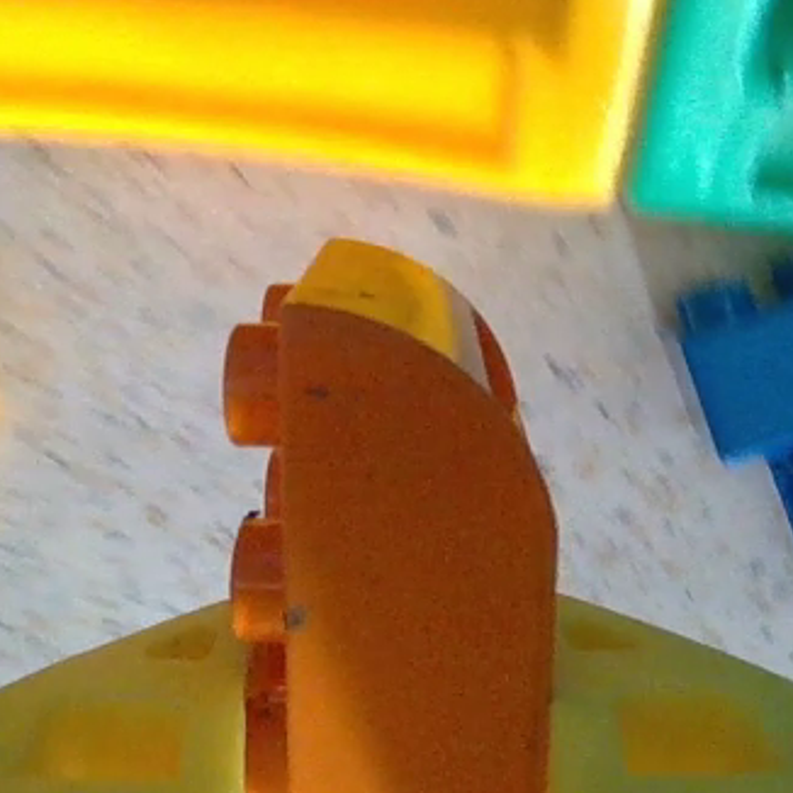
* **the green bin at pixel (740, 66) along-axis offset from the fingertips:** 4.3 cm.
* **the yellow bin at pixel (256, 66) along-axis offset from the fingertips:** 6.5 cm.
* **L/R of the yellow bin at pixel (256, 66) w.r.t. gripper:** Left.
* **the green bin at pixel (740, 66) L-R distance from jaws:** 4.1 cm to the right.
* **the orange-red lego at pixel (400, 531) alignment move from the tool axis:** 0.0 cm to the right and 2.4 cm up.
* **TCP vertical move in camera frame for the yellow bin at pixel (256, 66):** Up.
